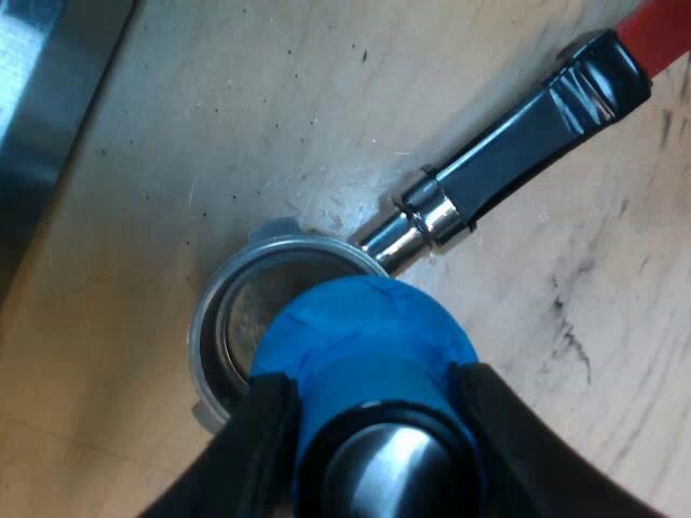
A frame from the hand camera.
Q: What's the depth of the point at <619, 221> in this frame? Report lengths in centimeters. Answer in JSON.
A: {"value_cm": 22.8}
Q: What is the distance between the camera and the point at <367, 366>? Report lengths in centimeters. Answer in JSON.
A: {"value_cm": 10.6}
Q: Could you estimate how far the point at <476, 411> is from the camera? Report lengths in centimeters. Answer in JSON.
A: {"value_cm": 9.9}
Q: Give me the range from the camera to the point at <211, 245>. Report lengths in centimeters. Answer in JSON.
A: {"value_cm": 20.9}
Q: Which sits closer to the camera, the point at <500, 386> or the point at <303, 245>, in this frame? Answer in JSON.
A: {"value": "point at <500, 386>"}
